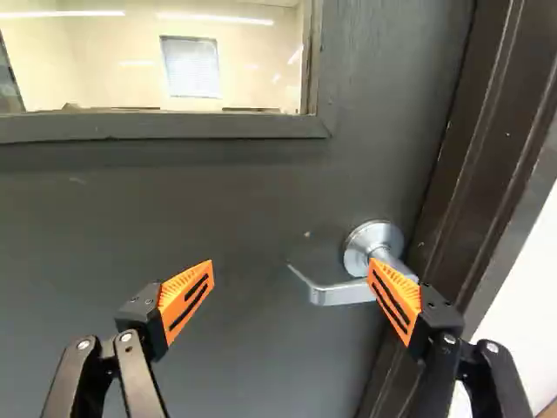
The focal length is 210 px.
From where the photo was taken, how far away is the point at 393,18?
184 millimetres

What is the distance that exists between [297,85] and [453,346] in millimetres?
233

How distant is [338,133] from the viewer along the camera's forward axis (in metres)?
0.215

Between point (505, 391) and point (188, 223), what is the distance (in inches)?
9.84

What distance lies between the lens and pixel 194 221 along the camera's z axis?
0.223 metres

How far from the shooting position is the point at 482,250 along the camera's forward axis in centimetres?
21.1

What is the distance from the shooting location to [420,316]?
0.370 ft

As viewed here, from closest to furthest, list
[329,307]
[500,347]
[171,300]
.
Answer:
[500,347] < [171,300] < [329,307]

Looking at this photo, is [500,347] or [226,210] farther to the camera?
[226,210]

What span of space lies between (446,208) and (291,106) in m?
0.209

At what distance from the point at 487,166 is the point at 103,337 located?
0.484 meters

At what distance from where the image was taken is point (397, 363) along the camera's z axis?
1.126 ft

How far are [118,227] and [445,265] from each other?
0.370 metres

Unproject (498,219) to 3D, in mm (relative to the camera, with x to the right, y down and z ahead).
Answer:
(205, 1, 196)

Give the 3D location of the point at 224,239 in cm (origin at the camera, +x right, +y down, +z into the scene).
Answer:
(-7.0, 2.5, 23.9)

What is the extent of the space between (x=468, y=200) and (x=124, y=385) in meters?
0.306

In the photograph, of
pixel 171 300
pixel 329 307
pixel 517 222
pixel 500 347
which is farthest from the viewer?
pixel 329 307

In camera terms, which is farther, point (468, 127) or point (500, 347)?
point (468, 127)

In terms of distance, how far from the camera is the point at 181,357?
304 mm

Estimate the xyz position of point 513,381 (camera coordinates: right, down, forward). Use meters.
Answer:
(0.096, 0.069, 0.081)

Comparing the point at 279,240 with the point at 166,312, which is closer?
the point at 166,312

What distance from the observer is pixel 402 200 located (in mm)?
263

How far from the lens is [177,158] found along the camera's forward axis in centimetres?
19.5
